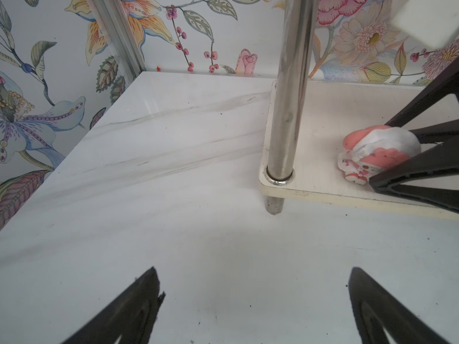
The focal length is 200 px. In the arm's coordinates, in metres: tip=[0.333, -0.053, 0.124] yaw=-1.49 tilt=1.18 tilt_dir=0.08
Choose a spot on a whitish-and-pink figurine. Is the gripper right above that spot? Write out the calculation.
Whitish-and-pink figurine: pixel (379, 147)
Where the gripper would land: (253, 312)
Offset right in the picture ≈ 0.100 m
Offset up in the picture ≈ 0.091 m
Picture right, in the arm's axes = (cos(yaw), sin(yaw)) = (cos(-1.49), sin(-1.49)) = (0.081, -0.997)
Picture up, in the arm's axes = (-sin(yaw), cos(yaw)) = (0.997, 0.081)
Move = offset right * picture right + offset up * picture up = 0.100 * (0.081, -0.997) + 0.091 * (0.997, 0.081) = (0.099, -0.092) m
New position = tip + move = (0.333, -0.053) + (0.099, -0.092) = (0.432, -0.145) m
Distance to move = sqrt(0.099^2 + (-0.092)^2) = 0.135 m
Lined up (within 0.02 m)? 0.135 >= 0.02, so no
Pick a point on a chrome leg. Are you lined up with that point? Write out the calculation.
Chrome leg: pixel (279, 168)
Where the gripper would land: (253, 312)
Offset right in the picture ≈ 0.024 m
Offset up in the picture ≈ 0.096 m
Picture right, in the arm's axes = (cos(yaw), sin(yaw)) = (cos(-1.49), sin(-1.49)) = (0.081, -0.997)
Picture up, in the arm's axes = (-sin(yaw), cos(yaw)) = (0.997, 0.081)
Move = offset right * picture right + offset up * picture up = 0.024 * (0.081, -0.997) + 0.096 * (0.997, 0.081) = (0.098, -0.016) m
New position = tip + move = (0.333, -0.053) + (0.098, -0.016) = (0.431, -0.069) m
Distance to move = sqrt(0.098^2 + (-0.016)^2) = 0.099 m
Lined up (within 0.02 m)? 0.099 >= 0.02, so no
